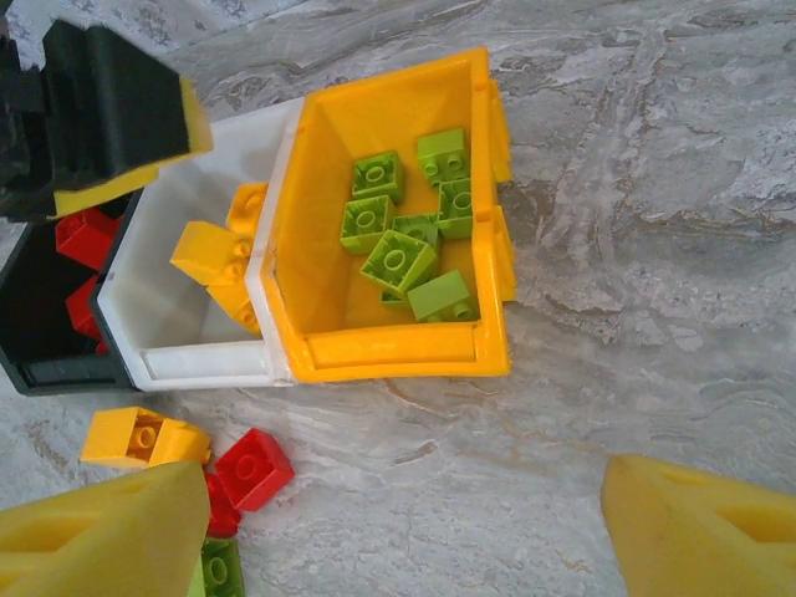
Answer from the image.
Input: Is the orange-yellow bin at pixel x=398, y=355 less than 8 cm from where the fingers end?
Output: nope
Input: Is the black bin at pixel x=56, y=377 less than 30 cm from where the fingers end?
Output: nope
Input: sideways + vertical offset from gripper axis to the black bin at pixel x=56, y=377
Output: 24.8 cm left and 12.7 cm down
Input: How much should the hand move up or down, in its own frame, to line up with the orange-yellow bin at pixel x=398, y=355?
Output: 6.1 cm down
